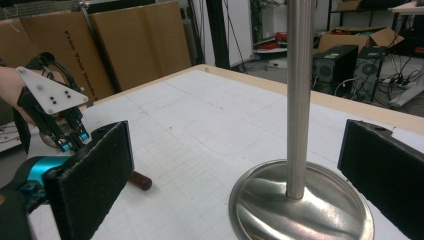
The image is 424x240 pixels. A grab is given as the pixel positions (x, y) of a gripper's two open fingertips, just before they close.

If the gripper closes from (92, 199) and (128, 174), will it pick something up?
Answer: No

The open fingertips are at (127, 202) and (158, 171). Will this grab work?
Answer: Yes

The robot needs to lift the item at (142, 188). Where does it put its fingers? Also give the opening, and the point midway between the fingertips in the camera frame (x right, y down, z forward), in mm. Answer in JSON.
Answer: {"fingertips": [[132, 195], [151, 176]], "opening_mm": 38, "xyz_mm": [-97, 92, 304]}

